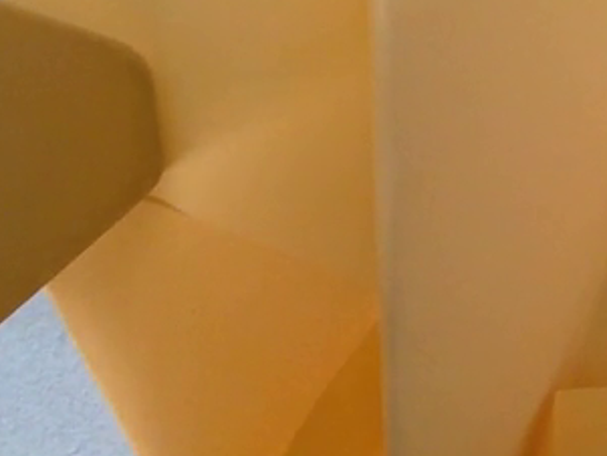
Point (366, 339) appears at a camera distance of 0.107 m.
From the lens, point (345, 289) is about 0.107 m away.
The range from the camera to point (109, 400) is 0.130 m.
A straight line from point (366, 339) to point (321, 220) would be 0.017 m long.
